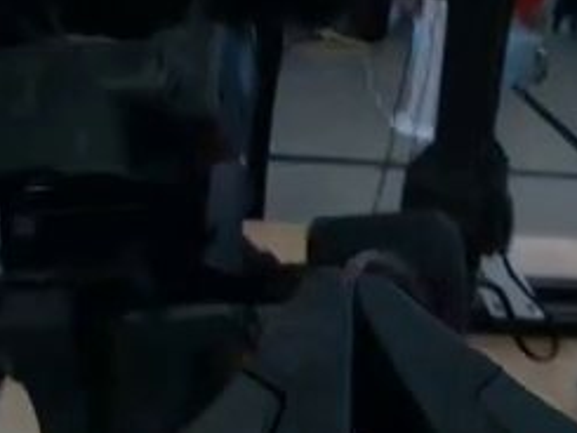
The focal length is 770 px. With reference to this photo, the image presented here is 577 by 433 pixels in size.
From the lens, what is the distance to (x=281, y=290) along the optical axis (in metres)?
0.211

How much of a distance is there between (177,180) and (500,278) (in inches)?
22.46

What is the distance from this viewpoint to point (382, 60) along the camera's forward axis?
3.908 meters

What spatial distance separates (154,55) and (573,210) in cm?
277.4

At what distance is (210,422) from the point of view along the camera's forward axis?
66 millimetres

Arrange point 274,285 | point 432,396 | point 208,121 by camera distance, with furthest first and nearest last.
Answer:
point 274,285, point 208,121, point 432,396

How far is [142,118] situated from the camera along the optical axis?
17.3 cm

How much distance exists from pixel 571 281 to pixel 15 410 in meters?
0.521

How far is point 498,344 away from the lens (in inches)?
26.38

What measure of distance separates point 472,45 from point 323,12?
0.280m

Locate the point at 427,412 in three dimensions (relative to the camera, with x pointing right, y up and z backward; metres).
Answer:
(0.012, -0.017, -0.067)

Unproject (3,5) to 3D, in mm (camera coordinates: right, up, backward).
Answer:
(-84, 62, -219)

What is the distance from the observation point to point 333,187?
273.5 cm

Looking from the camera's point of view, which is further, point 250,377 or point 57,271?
point 57,271

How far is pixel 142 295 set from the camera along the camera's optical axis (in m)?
0.207

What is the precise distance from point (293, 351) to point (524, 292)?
2.171 ft

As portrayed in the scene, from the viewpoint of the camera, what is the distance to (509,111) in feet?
11.853

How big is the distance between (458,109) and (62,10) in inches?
15.93

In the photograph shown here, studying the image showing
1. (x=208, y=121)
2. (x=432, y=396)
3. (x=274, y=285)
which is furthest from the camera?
(x=274, y=285)

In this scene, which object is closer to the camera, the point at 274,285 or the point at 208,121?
the point at 208,121

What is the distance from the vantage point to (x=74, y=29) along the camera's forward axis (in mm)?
222

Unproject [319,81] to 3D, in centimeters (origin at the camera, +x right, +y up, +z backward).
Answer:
(14.8, 66.3, -371.5)
